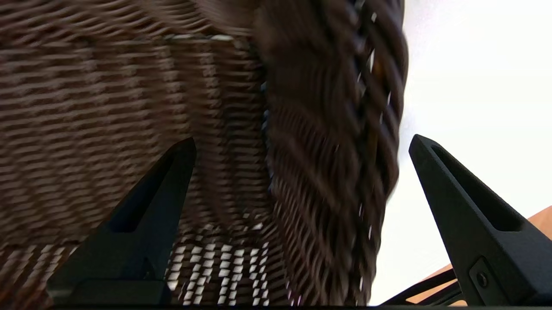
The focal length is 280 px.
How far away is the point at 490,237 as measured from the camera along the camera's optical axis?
0.075 metres

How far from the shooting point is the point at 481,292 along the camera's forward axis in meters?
0.080

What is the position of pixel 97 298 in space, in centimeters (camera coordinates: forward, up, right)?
(6.0, -3.1, -3.9)

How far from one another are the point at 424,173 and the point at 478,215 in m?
0.034

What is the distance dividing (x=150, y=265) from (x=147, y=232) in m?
0.011

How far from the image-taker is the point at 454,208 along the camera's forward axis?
0.302 ft

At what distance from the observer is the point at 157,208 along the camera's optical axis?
8.6 centimetres

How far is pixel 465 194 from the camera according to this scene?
8.8cm

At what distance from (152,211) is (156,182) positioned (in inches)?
0.61

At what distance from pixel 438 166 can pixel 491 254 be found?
35mm

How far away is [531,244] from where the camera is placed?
0.237 feet

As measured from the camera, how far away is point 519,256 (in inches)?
2.71

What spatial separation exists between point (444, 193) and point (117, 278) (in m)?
0.103

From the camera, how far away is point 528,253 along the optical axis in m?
0.070

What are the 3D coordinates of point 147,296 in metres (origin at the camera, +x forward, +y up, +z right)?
(0.061, -0.031, -0.028)

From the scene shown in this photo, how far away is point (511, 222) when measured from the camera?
0.081 meters

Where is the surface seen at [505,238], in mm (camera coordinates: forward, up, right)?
(74, -22, 61)
